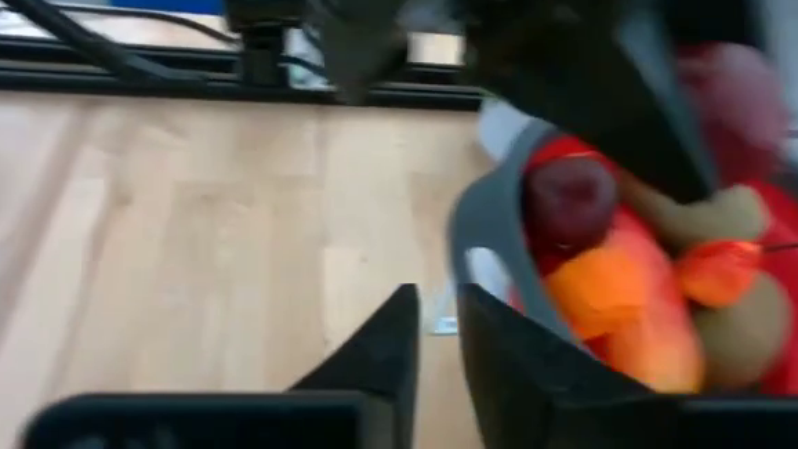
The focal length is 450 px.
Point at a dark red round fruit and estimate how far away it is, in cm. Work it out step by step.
Location: (729, 79)
Edge pixels: (714, 43), (768, 173)
Size in the image = √((768 − 714)² + (173 − 43)²) = 141 px
True size ≈ 4.2 cm
Distance = focal length × true size ÷ size in the image = 450 × 4.2 ÷ 141 = 13.4 cm
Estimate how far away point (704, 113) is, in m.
0.122
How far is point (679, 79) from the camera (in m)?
0.126
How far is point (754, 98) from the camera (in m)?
0.120
